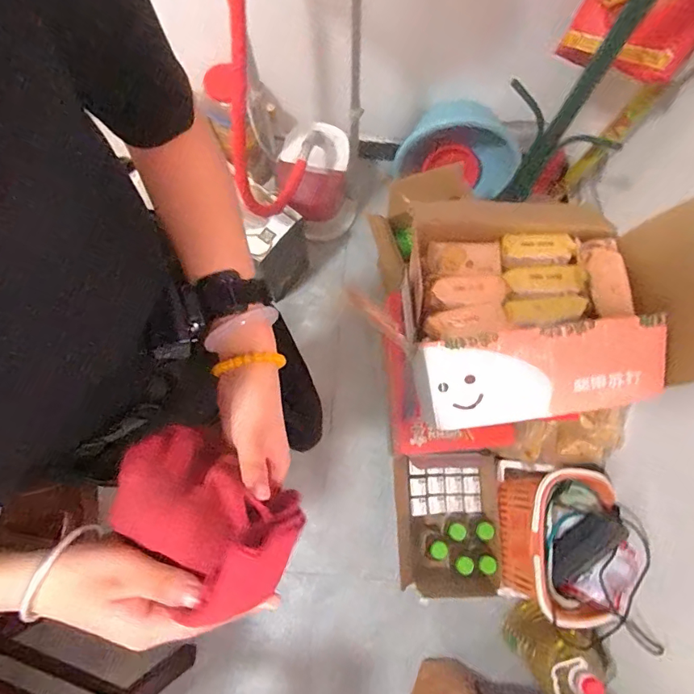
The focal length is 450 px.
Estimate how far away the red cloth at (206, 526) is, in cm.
30.9
